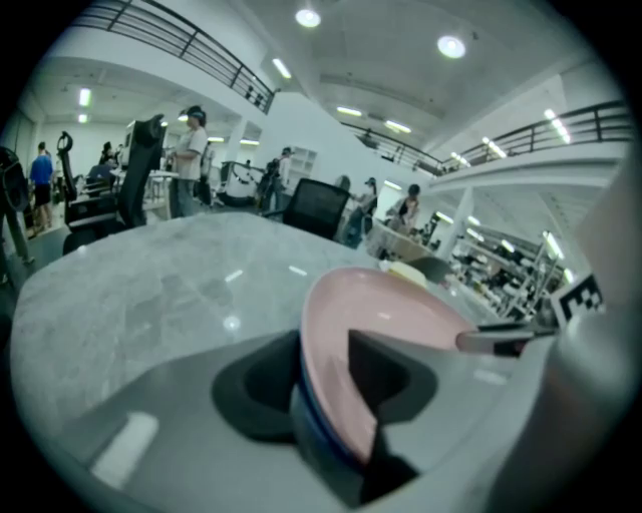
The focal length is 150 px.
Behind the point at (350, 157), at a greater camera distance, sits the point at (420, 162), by ninety-two centimetres.
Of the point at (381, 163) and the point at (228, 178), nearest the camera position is the point at (228, 178).
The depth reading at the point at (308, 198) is one hundred twenty-two centimetres.
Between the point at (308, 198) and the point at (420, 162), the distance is five hundred sixty-four centimetres.
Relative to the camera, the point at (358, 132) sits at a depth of four hundred thirty-four centimetres.
